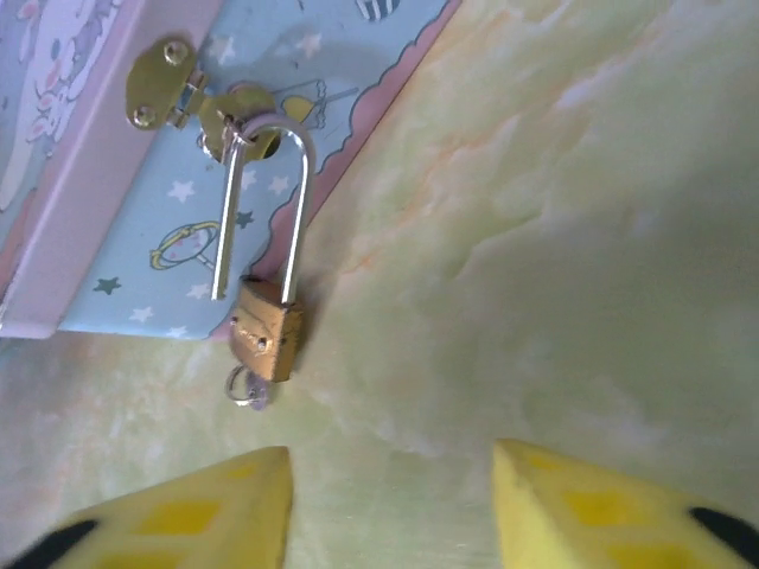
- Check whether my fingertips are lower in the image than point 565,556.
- No.
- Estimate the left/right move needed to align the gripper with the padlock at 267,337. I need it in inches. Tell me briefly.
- Something like 1.5 inches left.
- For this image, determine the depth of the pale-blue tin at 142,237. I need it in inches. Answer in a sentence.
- It's about 5.1 inches away.
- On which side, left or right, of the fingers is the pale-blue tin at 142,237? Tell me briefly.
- Left.
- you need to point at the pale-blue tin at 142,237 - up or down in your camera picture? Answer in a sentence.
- It has to go up to point at the pale-blue tin at 142,237.
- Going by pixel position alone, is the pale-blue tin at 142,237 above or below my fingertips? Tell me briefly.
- In the picture, the pale-blue tin at 142,237 is above the fingertips.
